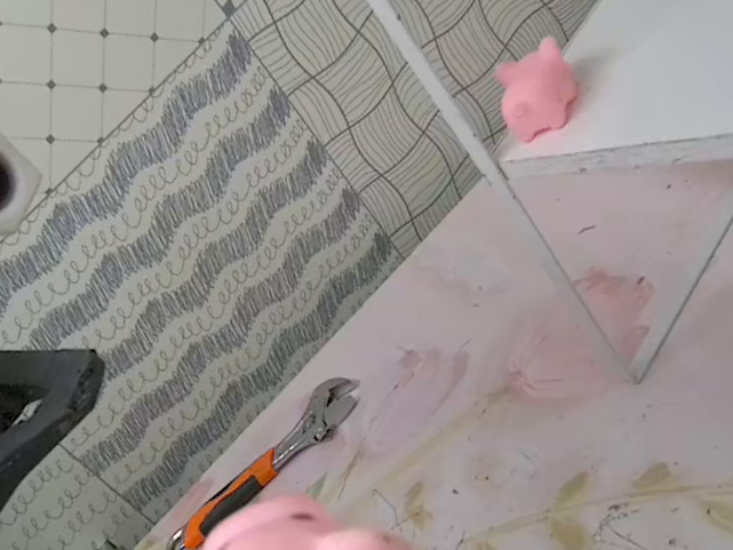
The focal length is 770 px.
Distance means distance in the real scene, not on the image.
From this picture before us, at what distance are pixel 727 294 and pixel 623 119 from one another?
0.178 meters

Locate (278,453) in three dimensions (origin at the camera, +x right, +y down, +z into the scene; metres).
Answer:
(-0.074, 0.138, 0.623)

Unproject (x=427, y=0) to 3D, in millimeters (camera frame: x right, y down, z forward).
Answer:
(54, -239, 749)

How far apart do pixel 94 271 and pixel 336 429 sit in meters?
0.249

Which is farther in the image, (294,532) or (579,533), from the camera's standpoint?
(579,533)

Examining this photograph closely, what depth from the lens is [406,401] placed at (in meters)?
0.584

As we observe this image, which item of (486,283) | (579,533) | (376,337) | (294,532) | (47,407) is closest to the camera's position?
(294,532)

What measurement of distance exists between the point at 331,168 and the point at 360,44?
0.357 ft

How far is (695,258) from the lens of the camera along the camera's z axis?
0.502 metres

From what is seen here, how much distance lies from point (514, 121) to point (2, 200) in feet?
0.740

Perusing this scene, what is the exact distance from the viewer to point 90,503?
0.701 metres

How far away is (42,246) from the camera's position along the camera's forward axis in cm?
63.8

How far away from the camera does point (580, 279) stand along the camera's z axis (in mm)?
557

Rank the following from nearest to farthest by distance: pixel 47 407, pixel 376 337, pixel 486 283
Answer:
pixel 47 407
pixel 486 283
pixel 376 337

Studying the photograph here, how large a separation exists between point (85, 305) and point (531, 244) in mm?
421

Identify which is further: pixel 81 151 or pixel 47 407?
pixel 81 151

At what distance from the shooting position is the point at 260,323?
2.417ft

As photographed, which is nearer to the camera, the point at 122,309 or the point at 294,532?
the point at 294,532

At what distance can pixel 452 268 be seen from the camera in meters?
0.674

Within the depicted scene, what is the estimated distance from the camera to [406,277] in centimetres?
71.5

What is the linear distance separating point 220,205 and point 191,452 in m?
0.227

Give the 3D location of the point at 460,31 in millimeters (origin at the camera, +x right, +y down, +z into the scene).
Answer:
(88, -218, 769)

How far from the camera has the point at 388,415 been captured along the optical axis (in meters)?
0.584
